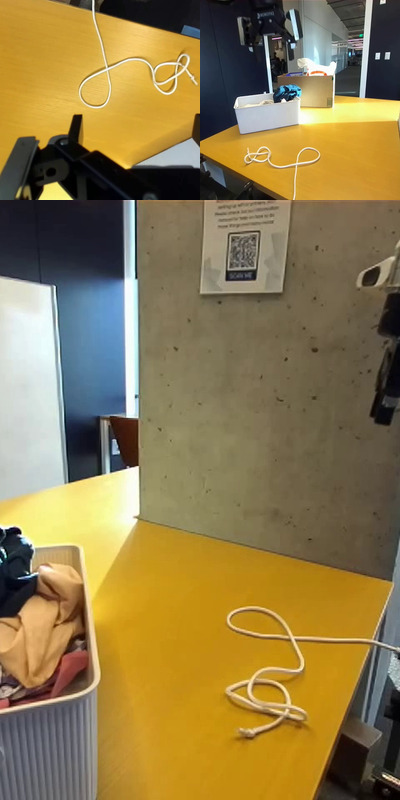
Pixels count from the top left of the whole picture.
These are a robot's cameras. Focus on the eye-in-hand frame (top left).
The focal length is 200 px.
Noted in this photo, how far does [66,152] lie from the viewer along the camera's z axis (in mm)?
104

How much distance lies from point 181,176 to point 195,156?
0.59m

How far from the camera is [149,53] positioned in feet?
1.73

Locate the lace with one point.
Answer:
(107,68)

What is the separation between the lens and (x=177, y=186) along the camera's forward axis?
0.08 meters

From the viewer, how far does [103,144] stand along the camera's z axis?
670 mm

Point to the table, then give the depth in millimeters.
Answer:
[22,69], 554 millimeters

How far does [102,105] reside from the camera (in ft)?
1.96

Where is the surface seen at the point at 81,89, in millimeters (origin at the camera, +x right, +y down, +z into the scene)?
(-53, -29, 576)

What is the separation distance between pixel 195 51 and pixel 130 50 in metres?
0.17

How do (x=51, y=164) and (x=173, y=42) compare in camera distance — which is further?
(x=173, y=42)

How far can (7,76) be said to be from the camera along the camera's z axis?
0.56m

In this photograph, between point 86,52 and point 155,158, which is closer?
point 86,52

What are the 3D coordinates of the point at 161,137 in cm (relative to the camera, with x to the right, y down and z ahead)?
(19.8, 12.3, 65.8)

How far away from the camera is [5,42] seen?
20.63 inches

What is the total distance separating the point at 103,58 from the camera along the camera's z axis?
0.54 meters

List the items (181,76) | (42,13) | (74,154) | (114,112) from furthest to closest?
(114,112)
(181,76)
(42,13)
(74,154)

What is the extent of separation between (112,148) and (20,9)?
1.579 feet

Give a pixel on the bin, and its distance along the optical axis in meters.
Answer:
(175, 154), 0.653 meters

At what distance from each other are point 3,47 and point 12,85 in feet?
0.34
